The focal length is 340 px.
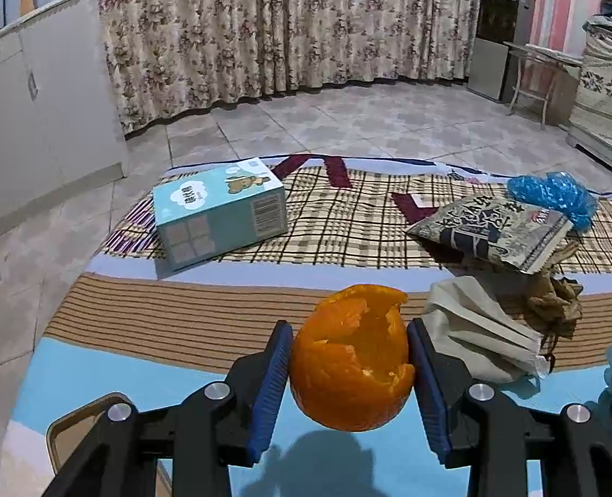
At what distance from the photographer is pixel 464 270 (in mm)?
245

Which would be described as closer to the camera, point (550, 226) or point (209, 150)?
point (550, 226)

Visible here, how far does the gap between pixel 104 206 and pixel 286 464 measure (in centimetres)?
144.9

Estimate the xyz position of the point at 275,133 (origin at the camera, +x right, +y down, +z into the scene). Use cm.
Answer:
(-16.7, -59.0, 166.9)

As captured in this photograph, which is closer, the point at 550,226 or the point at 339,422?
the point at 339,422

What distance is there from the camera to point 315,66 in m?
2.105

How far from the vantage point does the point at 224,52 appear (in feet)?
5.875

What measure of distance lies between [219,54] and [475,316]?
2135 mm

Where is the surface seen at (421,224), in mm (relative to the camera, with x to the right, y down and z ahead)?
(100, -21, 282)

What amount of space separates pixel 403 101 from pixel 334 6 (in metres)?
0.835

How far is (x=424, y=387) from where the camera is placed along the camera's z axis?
0.267 ft

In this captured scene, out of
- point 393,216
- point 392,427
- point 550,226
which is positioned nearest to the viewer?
point 392,427

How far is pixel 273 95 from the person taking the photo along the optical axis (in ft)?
7.204

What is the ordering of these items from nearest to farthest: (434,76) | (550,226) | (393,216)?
(550,226)
(393,216)
(434,76)

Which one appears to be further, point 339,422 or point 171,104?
point 171,104

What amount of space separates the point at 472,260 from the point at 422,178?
0.130 meters

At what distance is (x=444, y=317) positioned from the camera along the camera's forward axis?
0.622 feet

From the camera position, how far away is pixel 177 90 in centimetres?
182.8

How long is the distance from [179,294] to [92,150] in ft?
4.893

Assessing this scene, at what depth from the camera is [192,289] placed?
0.248 metres

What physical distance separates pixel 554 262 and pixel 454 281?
3.20 inches

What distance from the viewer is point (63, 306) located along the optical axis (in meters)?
0.230

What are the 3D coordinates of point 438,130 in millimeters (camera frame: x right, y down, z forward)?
(718, -659, 1671)
